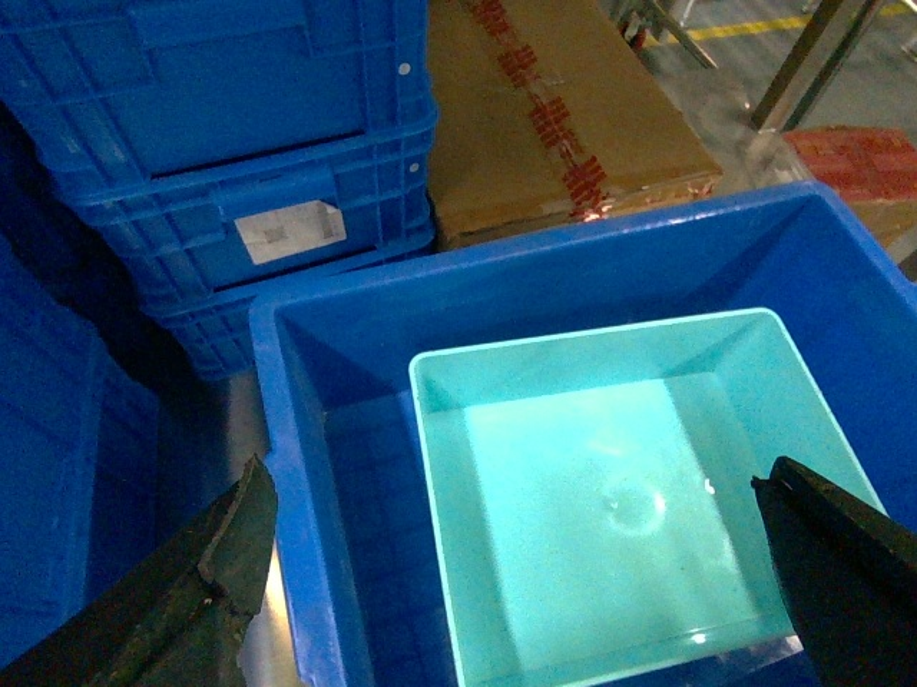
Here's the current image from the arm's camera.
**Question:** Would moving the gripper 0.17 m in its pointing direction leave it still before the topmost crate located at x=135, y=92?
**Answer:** yes

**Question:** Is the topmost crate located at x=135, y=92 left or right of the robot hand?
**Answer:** left

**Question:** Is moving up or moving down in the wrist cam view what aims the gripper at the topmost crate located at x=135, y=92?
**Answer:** up

